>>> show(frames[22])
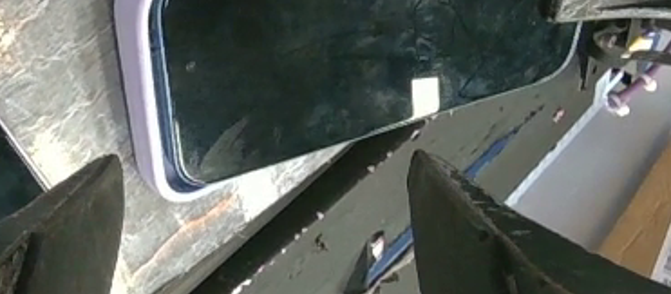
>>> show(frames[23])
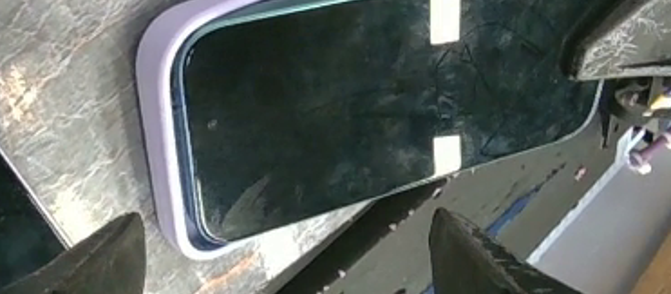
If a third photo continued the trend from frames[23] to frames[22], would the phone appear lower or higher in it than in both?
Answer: higher
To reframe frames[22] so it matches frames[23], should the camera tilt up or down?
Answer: up
